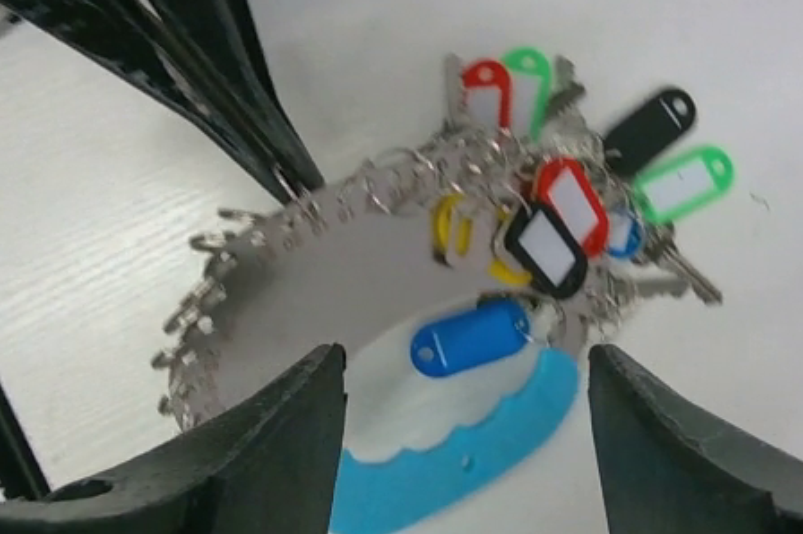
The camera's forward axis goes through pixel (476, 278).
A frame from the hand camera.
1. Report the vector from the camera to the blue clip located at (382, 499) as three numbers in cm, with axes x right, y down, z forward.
(-3.5, 8.3, 26.4)
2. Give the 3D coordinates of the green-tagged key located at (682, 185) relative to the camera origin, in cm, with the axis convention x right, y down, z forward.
(8.6, -3.9, 29.3)
